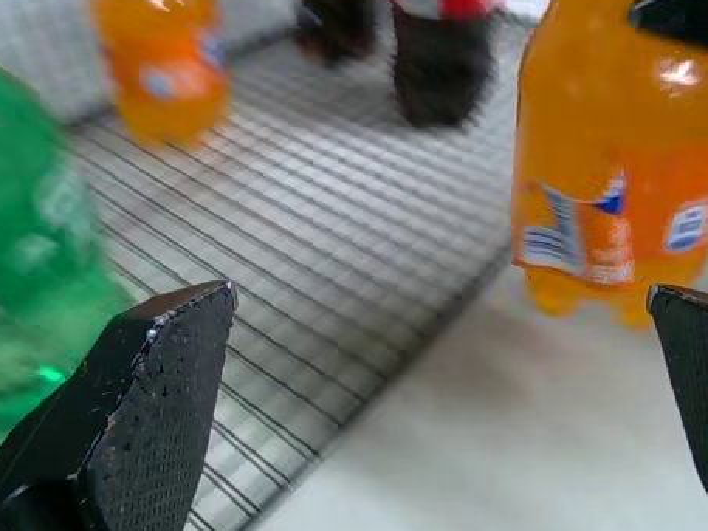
Prompt: Who's closer to the camera, the spot at pixel column 121, row 451 or the spot at pixel column 639, row 8?
Response: the spot at pixel column 121, row 451

Prompt: Report the point-to-point distance between the spot at pixel column 267, row 239 and the spot at pixel column 121, row 451. In inches, please. No need to be exact.
Response: 9 inches

Prompt: which of the spot at pixel column 11, row 81 and the spot at pixel column 567, row 376 does the camera see from farther away
Response: the spot at pixel column 567, row 376

Prompt: From the spot at pixel column 8, row 319, how far is the spot at pixel column 567, row 376? In inches, please. No need to be exact.
Response: 7 inches

Prompt: How much deeper does the spot at pixel column 8, row 319 sit in the image than the spot at pixel column 154, row 451? In inches, please. No need to be exact.
Response: 4 inches

Prompt: Estimate the distance between the camera and the spot at pixel column 267, row 239. In inches, please. No need to be exact.
Response: 11 inches

